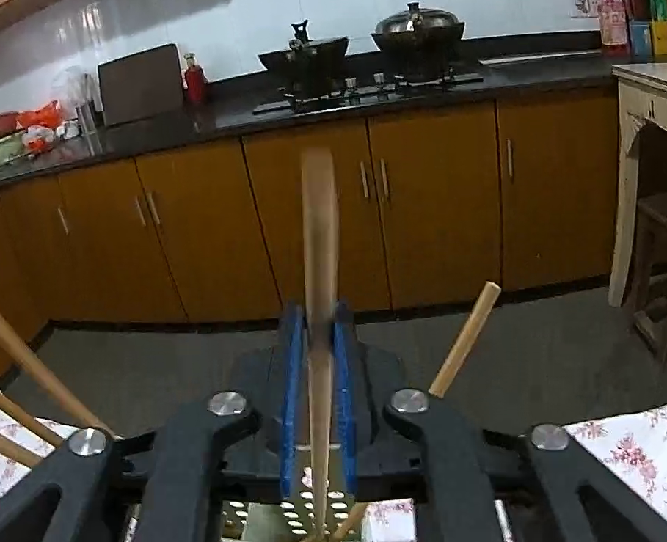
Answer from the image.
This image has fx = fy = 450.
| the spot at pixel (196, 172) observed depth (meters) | 1.366 |
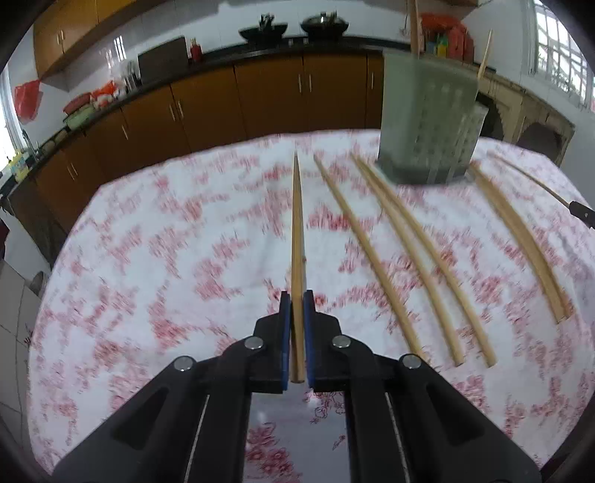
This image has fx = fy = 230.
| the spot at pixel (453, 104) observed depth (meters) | 0.156 |
